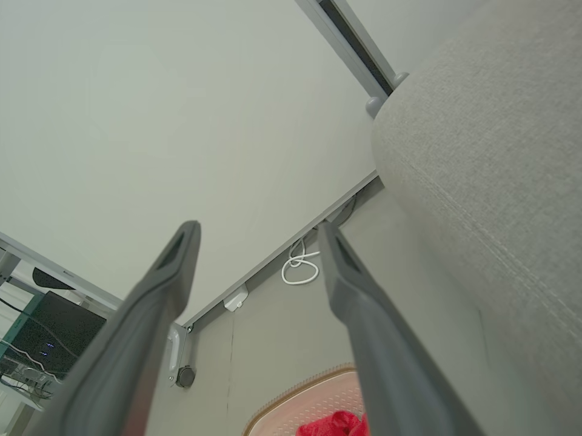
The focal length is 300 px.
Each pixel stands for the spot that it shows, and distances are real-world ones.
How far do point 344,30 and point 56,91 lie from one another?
0.643m

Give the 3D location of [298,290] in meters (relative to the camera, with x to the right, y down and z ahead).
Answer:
(0.020, 0.210, 0.857)

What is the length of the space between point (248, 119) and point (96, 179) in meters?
0.421

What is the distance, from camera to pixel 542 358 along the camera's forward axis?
7.42 inches

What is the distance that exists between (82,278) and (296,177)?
74.2cm

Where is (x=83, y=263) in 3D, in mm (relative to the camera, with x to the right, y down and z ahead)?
(-632, 139, 843)

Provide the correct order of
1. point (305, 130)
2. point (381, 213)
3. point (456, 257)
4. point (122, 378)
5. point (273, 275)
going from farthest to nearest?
point (273, 275)
point (381, 213)
point (305, 130)
point (456, 257)
point (122, 378)

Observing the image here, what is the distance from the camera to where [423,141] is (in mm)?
320

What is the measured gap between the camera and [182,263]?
83 millimetres

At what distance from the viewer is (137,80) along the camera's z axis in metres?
0.612

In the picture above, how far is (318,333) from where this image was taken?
2.353ft

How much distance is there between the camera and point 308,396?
0.479 metres

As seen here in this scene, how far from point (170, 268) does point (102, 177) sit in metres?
0.784

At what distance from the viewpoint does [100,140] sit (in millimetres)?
664

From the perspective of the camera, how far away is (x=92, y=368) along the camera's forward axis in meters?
0.054

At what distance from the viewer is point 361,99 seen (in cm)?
71.3

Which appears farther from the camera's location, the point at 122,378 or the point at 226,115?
the point at 226,115

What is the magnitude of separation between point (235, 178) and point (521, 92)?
619 mm

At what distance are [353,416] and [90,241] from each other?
2.620 feet

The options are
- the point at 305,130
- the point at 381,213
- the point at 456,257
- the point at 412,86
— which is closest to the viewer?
the point at 456,257

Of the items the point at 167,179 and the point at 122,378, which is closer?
the point at 122,378

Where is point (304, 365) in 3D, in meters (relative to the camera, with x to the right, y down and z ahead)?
(0.030, 0.340, 0.687)

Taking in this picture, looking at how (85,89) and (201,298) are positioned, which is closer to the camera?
(85,89)
